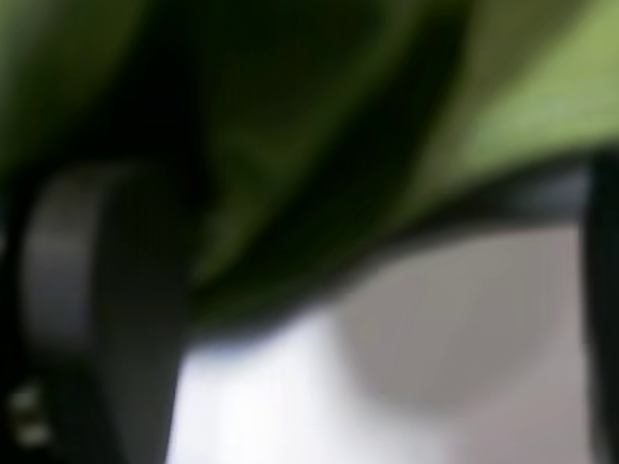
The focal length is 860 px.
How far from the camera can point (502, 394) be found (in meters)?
0.119

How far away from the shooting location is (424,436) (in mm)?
123

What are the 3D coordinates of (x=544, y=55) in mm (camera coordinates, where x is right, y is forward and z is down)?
(30, 107, -22)

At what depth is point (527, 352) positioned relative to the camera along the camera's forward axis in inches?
4.63

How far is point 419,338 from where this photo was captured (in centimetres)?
12.5

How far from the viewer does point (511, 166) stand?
0.359ft

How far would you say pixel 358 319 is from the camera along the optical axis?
5.07 inches

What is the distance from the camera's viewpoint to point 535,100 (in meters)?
0.106

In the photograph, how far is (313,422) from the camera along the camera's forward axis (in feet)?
0.429

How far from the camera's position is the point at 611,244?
0.308ft
